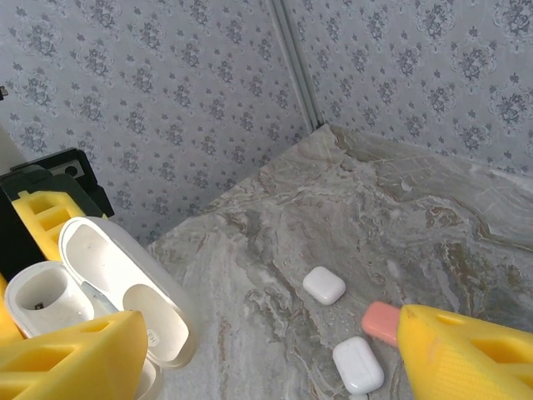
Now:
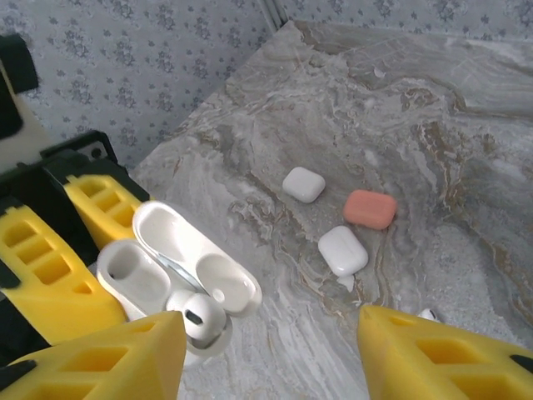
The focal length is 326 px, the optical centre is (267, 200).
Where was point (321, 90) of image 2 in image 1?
[350, 193]
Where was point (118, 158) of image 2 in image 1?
[147, 224]
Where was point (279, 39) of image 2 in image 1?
[314, 139]
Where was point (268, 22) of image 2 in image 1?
[306, 123]
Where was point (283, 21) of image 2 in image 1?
[320, 123]
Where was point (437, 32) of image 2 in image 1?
[463, 157]
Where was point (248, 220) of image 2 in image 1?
[264, 312]
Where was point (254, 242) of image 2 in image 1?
[267, 337]
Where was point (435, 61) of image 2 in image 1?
[460, 184]
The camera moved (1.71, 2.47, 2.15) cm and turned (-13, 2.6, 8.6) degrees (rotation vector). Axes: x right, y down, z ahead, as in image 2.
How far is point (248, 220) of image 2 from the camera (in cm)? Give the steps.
Match in image 1: (264, 312)
Lens distortion: small
Corrected for the turn = (264, 312) rotated by (13, -2.6, -8.6) degrees = (260, 235)
Parallax in y = 235 - 220 = 15 px
Pixels from centre = 235 - 200 = 35 px
Depth = (focal length * move down - pixels from centre * move ahead) / parallax = (326 * 2.47 - 35 * 2.15) / 15 = (805.22 - 75.25) / 15 = 729.97 / 15 = 48.7 cm
